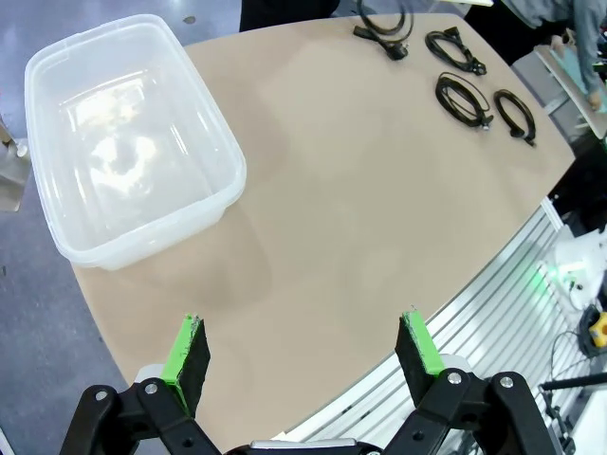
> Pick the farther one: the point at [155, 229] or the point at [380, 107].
point at [380, 107]
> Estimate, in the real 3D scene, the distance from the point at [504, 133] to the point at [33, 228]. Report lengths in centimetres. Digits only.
159.6
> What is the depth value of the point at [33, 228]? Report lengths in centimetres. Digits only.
106.6
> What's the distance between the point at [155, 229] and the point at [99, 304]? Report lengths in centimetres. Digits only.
15.2
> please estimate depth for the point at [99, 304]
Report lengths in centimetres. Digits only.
35.3
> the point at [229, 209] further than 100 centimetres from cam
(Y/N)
N
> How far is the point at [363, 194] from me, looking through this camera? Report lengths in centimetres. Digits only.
50.8
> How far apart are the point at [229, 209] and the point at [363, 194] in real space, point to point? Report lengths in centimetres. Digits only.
19.9
